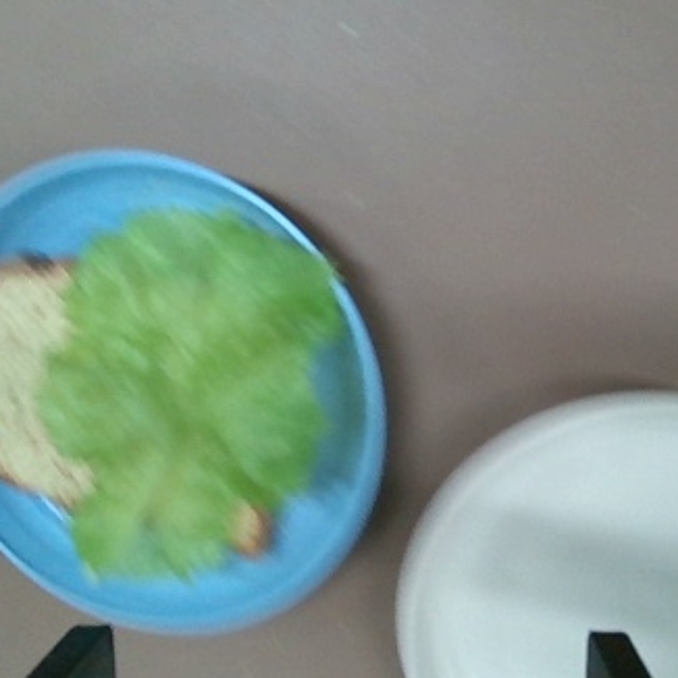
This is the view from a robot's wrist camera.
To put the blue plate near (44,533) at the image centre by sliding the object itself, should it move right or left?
right
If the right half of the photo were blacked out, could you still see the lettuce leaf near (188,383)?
yes
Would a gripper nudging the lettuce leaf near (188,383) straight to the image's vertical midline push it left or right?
right
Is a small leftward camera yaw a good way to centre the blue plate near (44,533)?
yes
